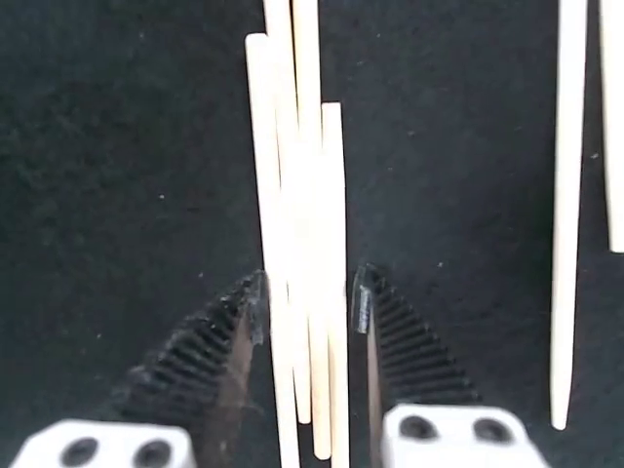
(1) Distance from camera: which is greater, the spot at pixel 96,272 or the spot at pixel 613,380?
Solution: the spot at pixel 613,380
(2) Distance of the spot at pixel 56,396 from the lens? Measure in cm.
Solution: 13.5 cm
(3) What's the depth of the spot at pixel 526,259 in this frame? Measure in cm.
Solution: 13.1 cm
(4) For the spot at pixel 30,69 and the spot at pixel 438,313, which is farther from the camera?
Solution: the spot at pixel 438,313
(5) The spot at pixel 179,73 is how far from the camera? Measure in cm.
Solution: 11.0 cm
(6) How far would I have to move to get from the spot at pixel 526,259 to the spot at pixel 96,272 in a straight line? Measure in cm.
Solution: 12.3 cm
